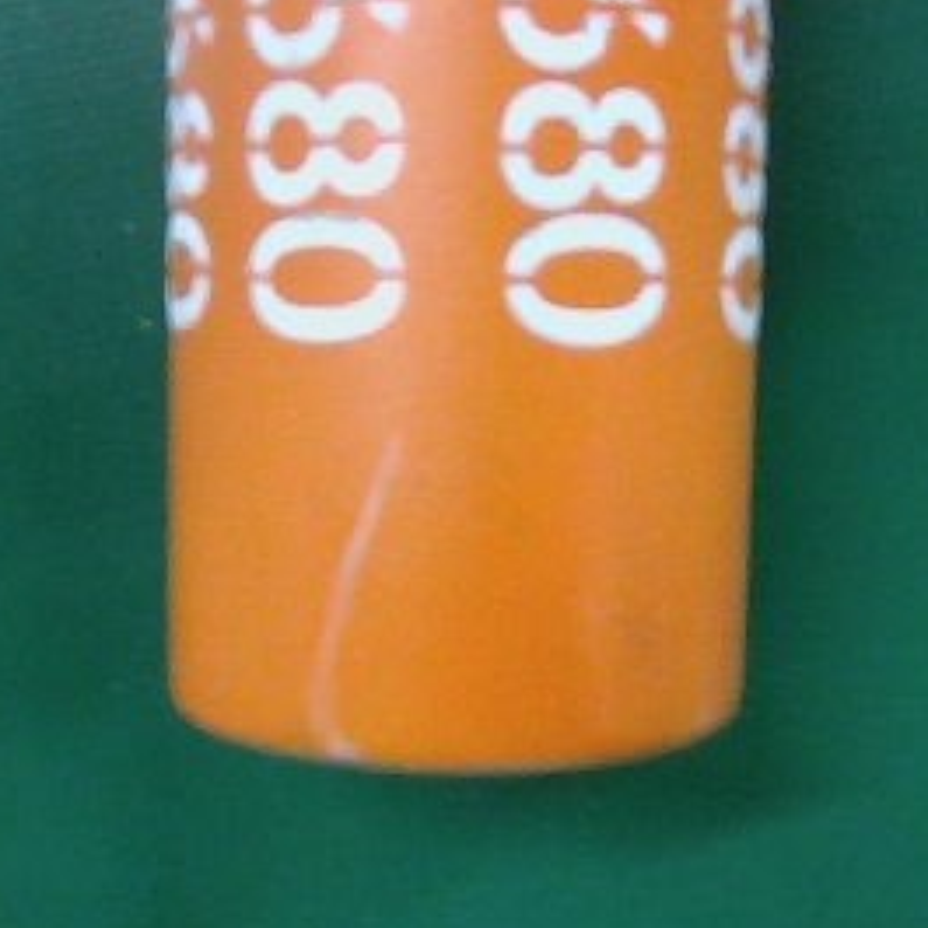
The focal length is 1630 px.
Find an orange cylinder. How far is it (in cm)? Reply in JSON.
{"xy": [471, 43], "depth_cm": 10.6}
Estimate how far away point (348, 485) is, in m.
0.110
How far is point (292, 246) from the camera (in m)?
0.110
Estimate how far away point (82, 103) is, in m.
0.144
